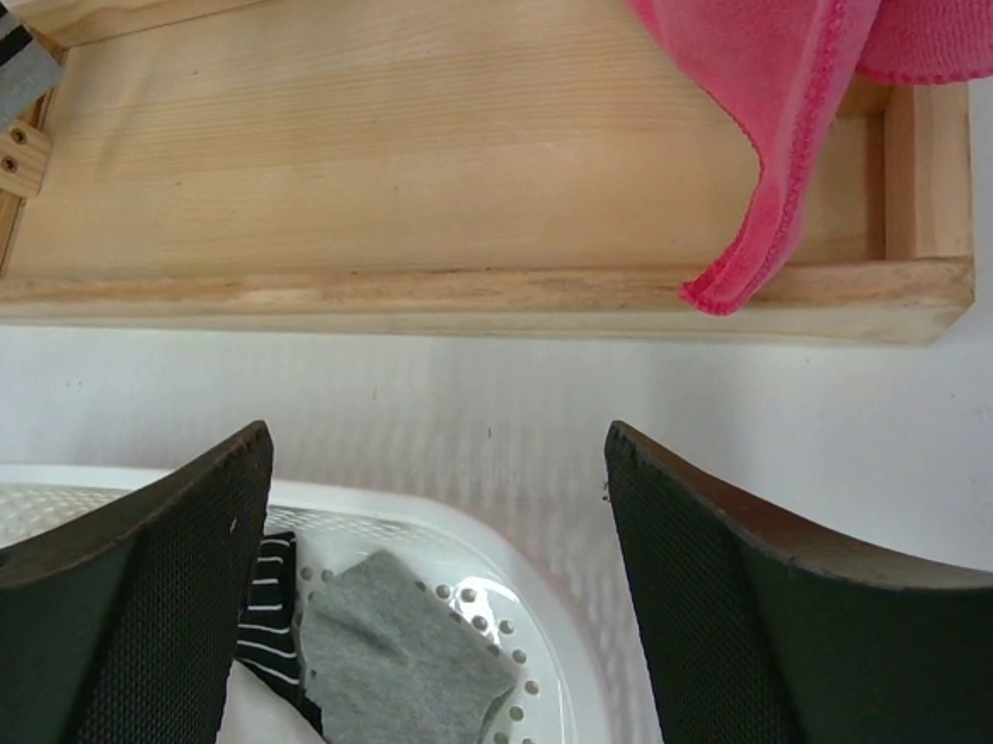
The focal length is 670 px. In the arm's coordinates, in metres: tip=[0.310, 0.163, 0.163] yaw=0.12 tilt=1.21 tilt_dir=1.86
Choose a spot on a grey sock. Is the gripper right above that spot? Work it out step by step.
Grey sock: at (404, 683)
Where the gripper would land: (582, 494)
Offset right in the picture ~ -0.076 m
Offset up in the picture ~ -0.075 m
Picture right, in the arm's axes = (cos(yaw), sin(yaw)) = (cos(0.12), sin(0.12)) = (0.993, 0.120)
Picture up, in the arm's axes = (-sin(yaw), cos(yaw)) = (-0.120, 0.993)
Move = offset right * picture right + offset up * picture up = -0.076 * (0.993, 0.120) + (-0.075) * (-0.120, 0.993) = (-0.066, -0.084) m
Target = tip + move = (0.310, 0.163) + (-0.066, -0.084) = (0.244, 0.079) m
Distance to move = sqrt((-0.066)**2 + (-0.084)**2) = 0.107 m
Lined up (within 0.02 m)? 0.107 >= 0.02, so no
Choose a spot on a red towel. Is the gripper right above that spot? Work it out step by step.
Red towel: at (772, 19)
Where the gripper would land: (582, 494)
Offset right in the picture ~ 0.085 m
Offset up in the picture ~ 0.115 m
Picture right, in the arm's axes = (cos(yaw), sin(yaw)) = (cos(0.12), sin(0.12)) = (0.993, 0.120)
Picture up, in the arm's axes = (-sin(yaw), cos(yaw)) = (-0.120, 0.993)
Move = offset right * picture right + offset up * picture up = 0.085 * (0.993, 0.120) + 0.115 * (-0.120, 0.993) = (0.071, 0.124) m
Target = tip + move = (0.310, 0.163) + (0.071, 0.124) = (0.381, 0.287) m
Distance to move = sqrt(0.071**2 + 0.124**2) = 0.143 m
Lined up (within 0.02 m)? 0.143 >= 0.02, so no
